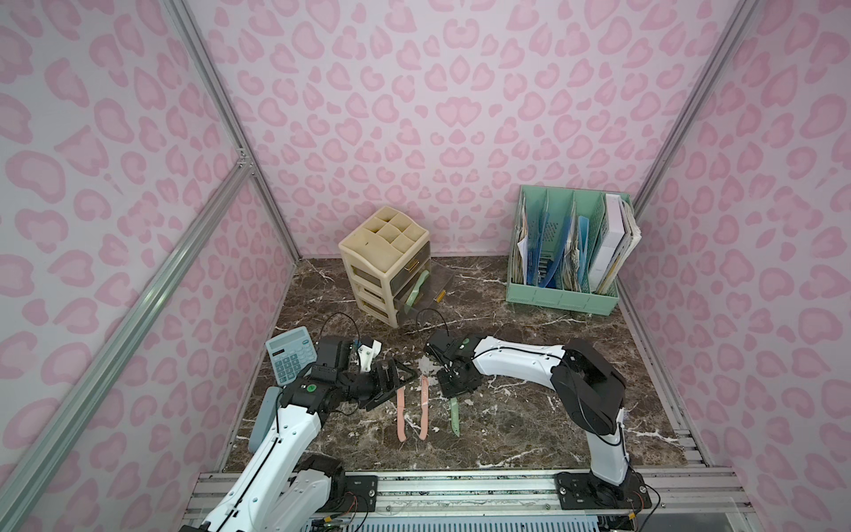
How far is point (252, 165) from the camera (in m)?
0.954
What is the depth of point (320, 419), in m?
0.551
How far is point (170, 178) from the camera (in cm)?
71.0
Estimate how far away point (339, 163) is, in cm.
99.9
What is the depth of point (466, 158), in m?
0.993
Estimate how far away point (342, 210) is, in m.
1.121
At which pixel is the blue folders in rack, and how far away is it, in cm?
(537, 234), 98.6 cm
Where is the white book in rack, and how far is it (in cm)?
(620, 232), 92.5 cm
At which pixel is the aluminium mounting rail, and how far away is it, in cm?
(520, 495), 76.2 cm
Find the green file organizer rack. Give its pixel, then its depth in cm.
(567, 244), 95.2 cm
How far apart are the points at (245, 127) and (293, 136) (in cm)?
12.5
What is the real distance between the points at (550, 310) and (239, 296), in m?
0.945
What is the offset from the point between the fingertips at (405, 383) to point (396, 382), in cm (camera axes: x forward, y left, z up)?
-9.9, 0.8, 3.3
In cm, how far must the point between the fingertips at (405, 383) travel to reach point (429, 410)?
15.4
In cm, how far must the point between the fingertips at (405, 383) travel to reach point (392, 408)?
15.4
